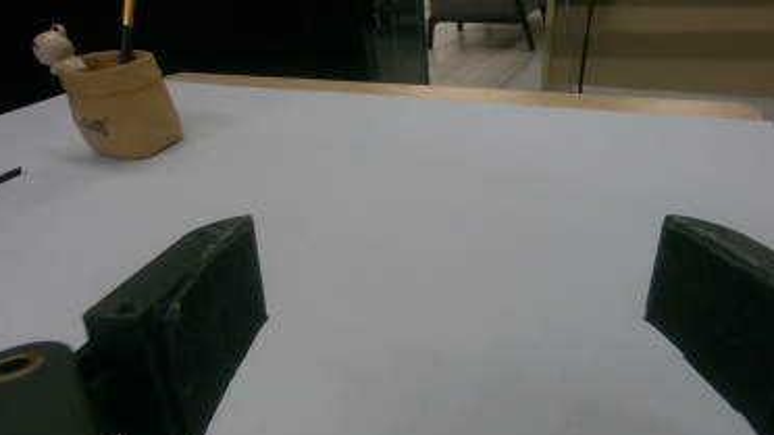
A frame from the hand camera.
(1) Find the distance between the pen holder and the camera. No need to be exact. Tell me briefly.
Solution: Maybe 378 millimetres.
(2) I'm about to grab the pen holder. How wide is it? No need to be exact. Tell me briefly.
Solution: The pen holder: about 81 millimetres.
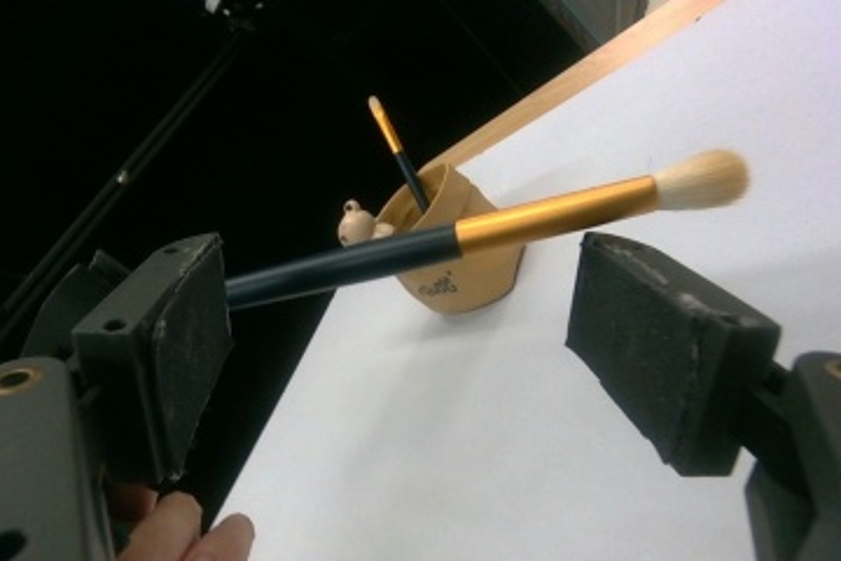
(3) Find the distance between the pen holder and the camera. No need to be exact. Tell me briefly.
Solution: Maybe 315 millimetres.
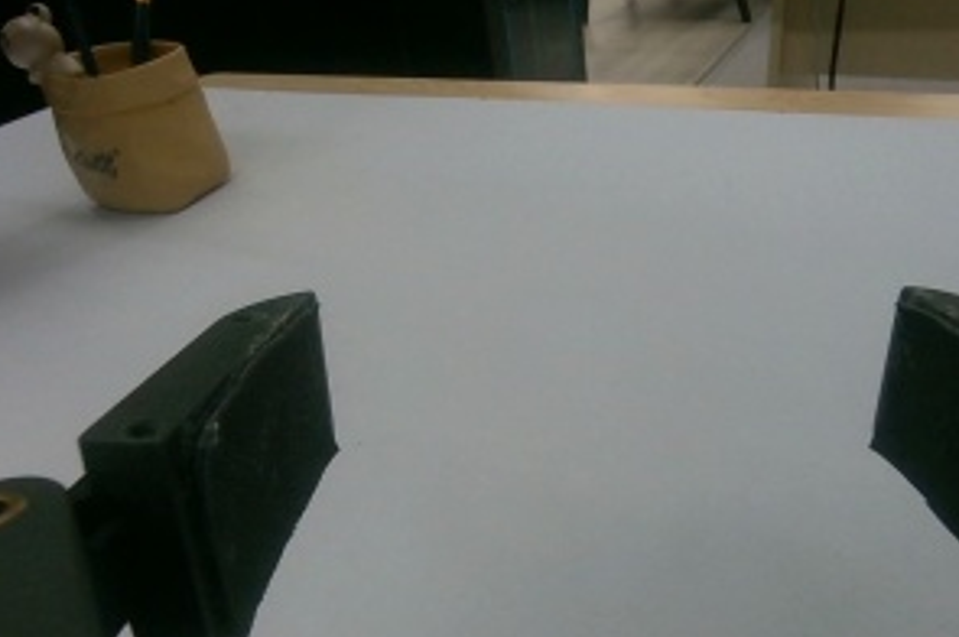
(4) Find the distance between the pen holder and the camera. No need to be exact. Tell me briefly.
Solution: Maybe 376 millimetres.
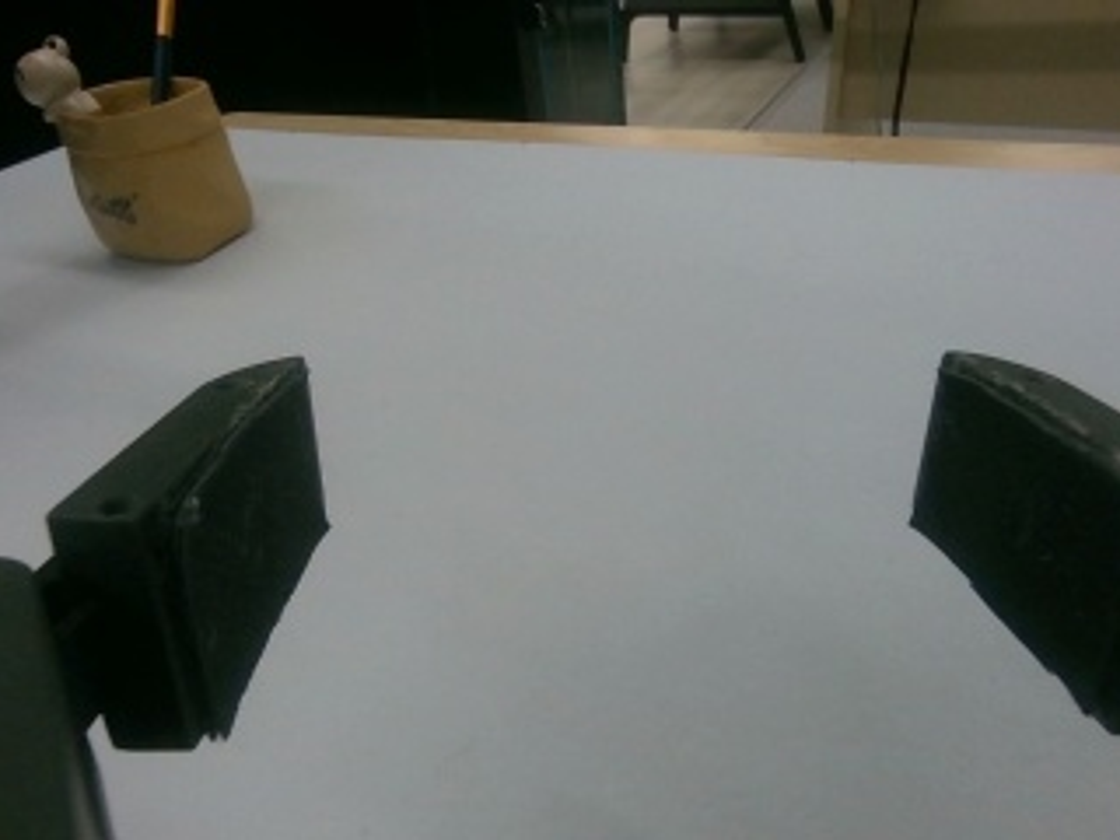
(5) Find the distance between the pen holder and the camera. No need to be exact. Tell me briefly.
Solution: Maybe 374 millimetres.
